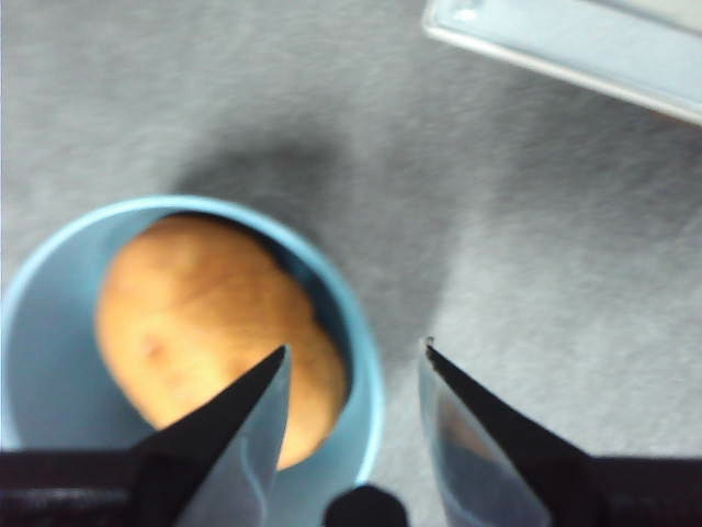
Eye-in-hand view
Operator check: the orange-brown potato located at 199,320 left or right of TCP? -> Left.
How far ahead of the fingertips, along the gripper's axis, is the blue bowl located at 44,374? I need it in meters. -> 0.026 meters.
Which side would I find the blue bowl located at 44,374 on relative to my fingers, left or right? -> Left.
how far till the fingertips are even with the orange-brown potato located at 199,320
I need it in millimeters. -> 8 millimeters.
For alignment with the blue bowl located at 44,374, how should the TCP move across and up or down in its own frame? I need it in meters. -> 0.105 meters left, 0.023 meters down.
